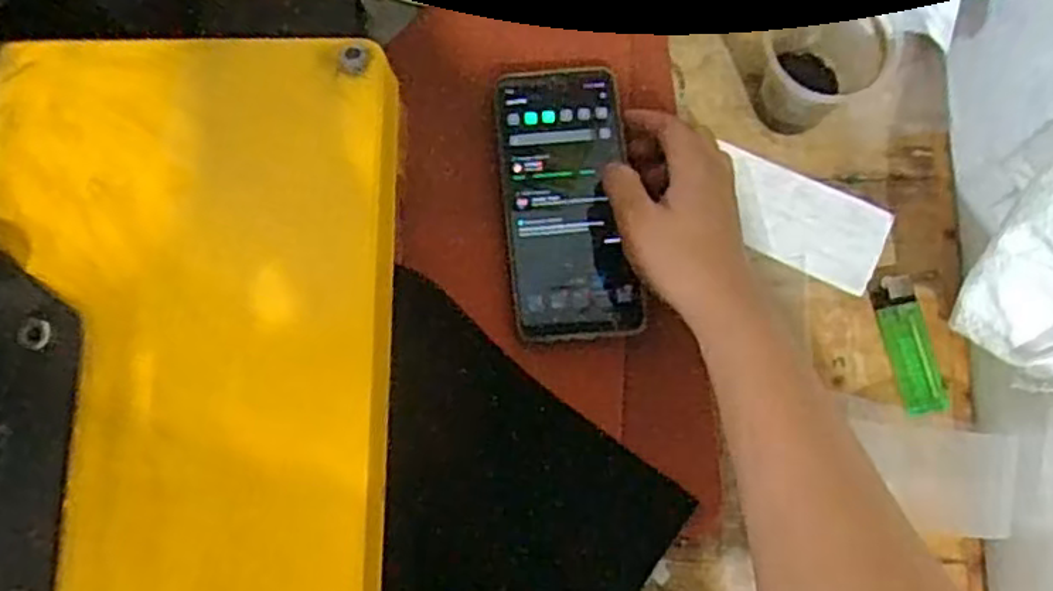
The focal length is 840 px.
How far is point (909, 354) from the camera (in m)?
0.50
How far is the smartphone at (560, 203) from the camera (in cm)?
49.7
